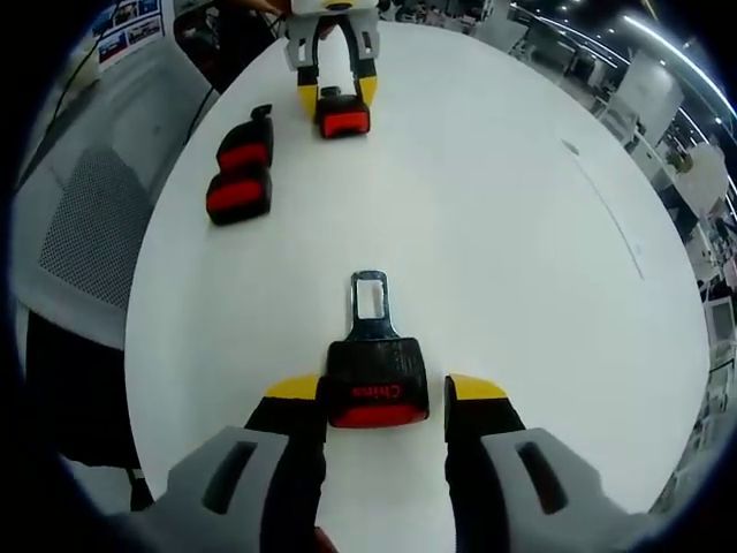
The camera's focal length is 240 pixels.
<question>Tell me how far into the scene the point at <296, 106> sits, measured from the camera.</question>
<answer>25.5 cm or so.</answer>
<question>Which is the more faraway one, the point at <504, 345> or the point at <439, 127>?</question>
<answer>It would be the point at <439, 127>.</answer>
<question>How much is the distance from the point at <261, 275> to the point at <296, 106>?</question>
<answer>Just about 24.8 cm.</answer>
